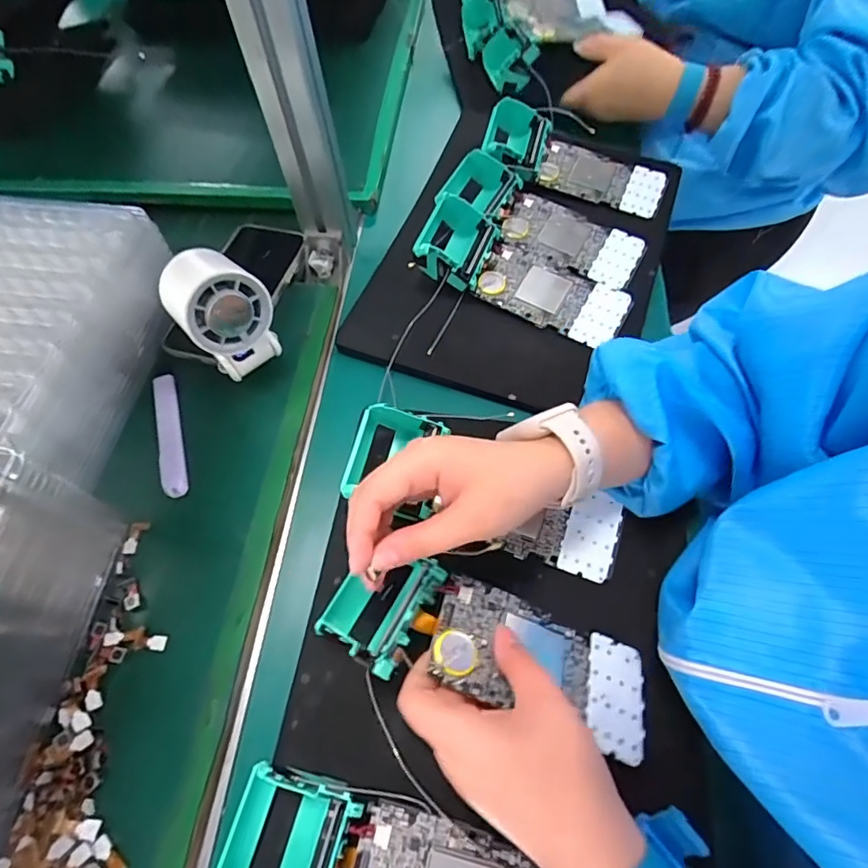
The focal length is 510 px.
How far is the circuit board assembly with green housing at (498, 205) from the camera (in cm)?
47.6
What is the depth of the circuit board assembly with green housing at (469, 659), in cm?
29.8
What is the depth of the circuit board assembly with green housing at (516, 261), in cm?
44.2
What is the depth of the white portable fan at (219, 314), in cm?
38.8
